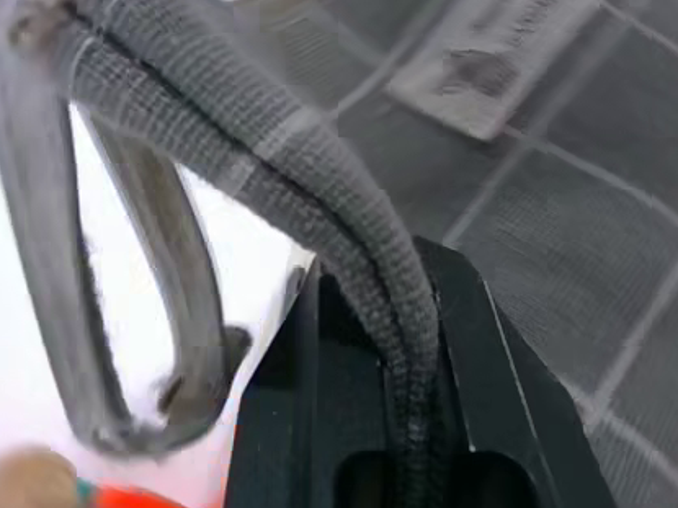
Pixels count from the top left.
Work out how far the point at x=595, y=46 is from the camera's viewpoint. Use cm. About 14.5 centimeters.
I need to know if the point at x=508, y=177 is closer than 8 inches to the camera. Yes.
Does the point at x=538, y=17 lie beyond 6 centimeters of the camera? Yes.
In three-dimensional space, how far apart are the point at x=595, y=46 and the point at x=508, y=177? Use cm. About 4.4 centimeters.
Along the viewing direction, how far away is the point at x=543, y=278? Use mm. About 119 millimeters.
